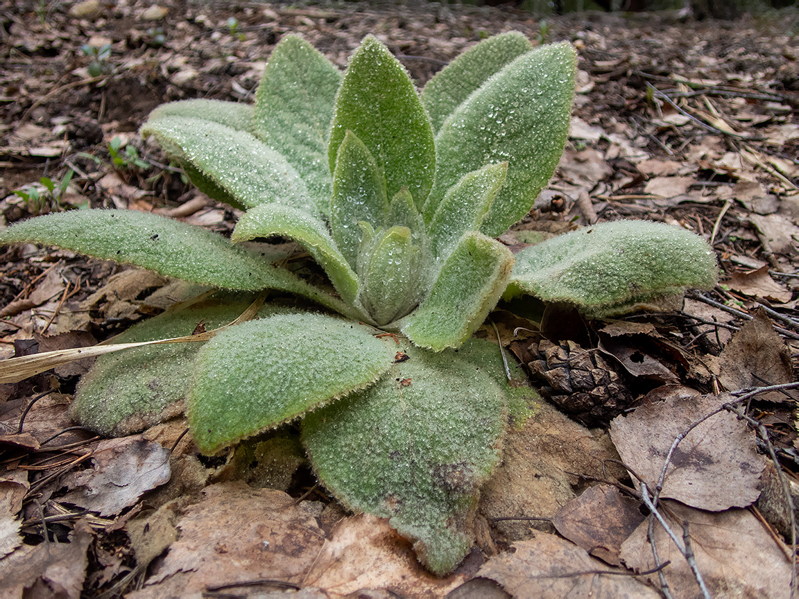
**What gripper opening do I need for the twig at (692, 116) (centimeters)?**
0.3 centimeters

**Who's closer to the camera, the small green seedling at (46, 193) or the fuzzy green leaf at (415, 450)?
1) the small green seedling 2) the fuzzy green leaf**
2

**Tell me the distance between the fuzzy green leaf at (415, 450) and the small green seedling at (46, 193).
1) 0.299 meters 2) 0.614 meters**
1

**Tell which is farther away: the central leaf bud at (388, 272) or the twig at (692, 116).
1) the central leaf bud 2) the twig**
2

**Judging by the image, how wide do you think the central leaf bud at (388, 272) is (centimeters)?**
2.5 centimeters

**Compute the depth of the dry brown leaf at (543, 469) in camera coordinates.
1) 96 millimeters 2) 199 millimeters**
2

